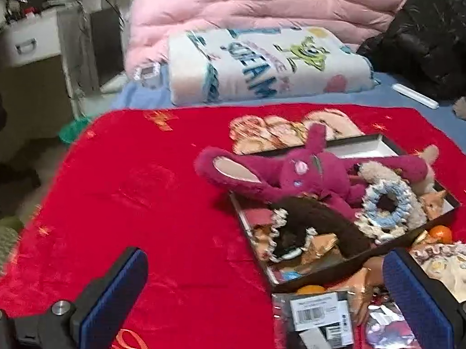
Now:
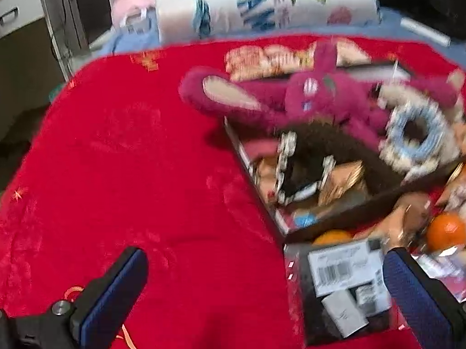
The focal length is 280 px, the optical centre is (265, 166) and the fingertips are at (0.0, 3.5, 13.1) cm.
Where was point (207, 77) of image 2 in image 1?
[217, 157]
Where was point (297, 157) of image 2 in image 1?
[287, 227]
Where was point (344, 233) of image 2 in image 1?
[319, 286]
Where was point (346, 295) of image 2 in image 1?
[319, 331]
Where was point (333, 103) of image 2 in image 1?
[320, 180]
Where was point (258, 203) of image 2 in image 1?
[254, 260]
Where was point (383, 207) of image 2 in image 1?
[353, 267]
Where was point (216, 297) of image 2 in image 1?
[220, 330]
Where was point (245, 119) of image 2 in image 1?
[247, 192]
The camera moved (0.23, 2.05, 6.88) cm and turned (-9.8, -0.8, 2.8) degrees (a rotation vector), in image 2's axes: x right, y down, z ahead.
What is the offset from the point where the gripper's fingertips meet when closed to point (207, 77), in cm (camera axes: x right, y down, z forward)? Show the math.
Match in image 1: (217, 157)
Lens distortion: too large to triangulate
Depth by eye ~ 26.0 cm
Right of the camera ~ -5.7 cm
Down from the camera ~ -8.7 cm
From the fingertips = (right, down, depth) - fingertips = (-5.7, -8.7, 26.0) - (0.0, 3.5, 13.1) = (-5.7, -12.2, 12.9) cm
Between the fingers? no
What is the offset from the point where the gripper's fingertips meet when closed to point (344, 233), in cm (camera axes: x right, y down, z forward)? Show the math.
Match in image 1: (319, 286)
Lens distortion: too large to triangulate
Depth by eye ~ 20.7 cm
Right of the camera ~ 6.2 cm
Down from the camera ~ 5.2 cm
From the fingertips = (right, down, depth) - fingertips = (6.2, 5.2, 20.7) - (0.0, 3.5, 13.1) = (6.2, 1.7, 7.6) cm
Between the fingers? no
